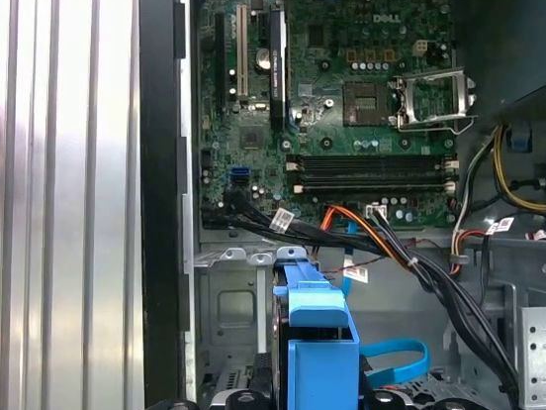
Tell me whether the disk @ [315, 320] is closer to the camera than the spot at [11, 319]. (yes/no)
Yes.
Between the spot at [152, 241] and the motherboard @ [344, 77], what's closest to the camera? Tell me briefly.
The spot at [152, 241], it seems.
Please estimate how far the disk @ [315, 320] lies from the spot at [147, 86]. Tell me briefly.
My estimate is 0.166 metres.
